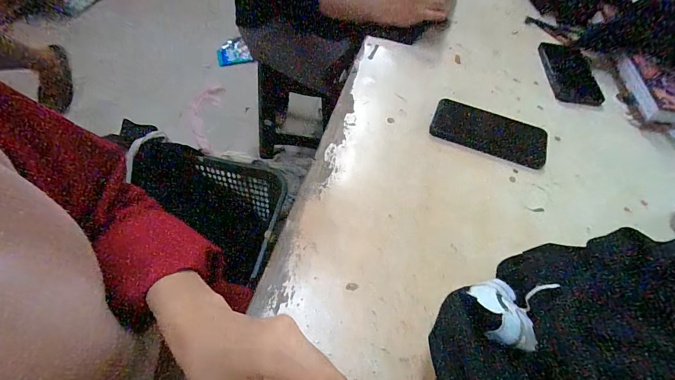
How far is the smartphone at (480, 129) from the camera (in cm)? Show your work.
Opposite edges: (433, 115), (546, 152)
Physical span parallel to the image plane ~ 17.8 cm
Apparent span = sqrt((546 - 433)**2 + (152 - 115)**2) = 119 px
Focal length ~ 330 px
Depth = focal length * physical span / apparent span = 330 * 17.8 / 119 = 49.4 cm
